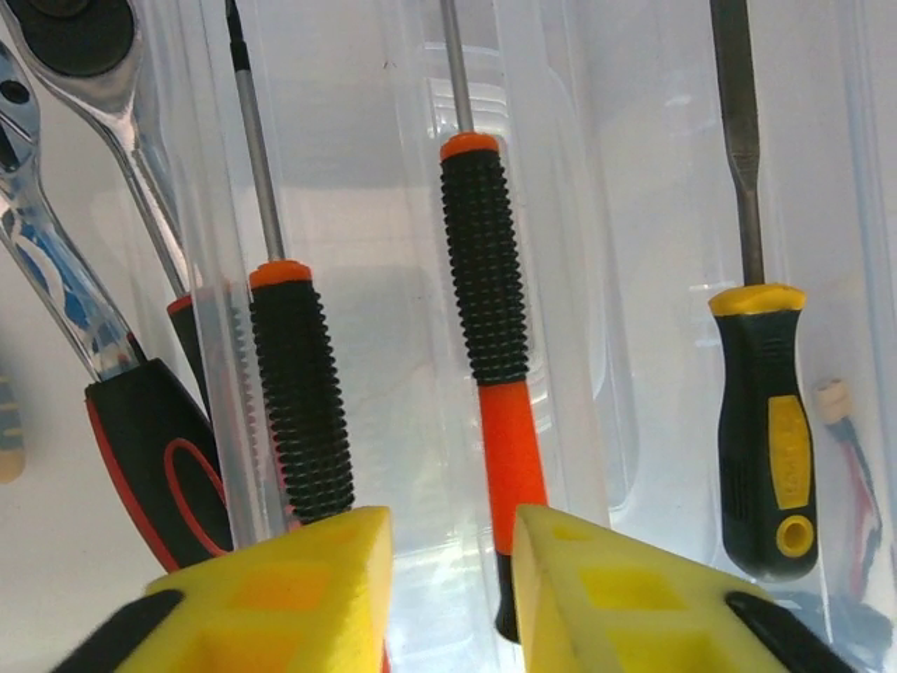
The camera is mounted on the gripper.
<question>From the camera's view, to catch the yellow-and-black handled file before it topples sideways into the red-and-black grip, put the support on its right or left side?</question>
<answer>left</answer>
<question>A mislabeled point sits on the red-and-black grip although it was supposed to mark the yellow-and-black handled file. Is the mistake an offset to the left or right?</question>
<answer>left</answer>
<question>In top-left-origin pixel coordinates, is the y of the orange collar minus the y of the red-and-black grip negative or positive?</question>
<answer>negative</answer>
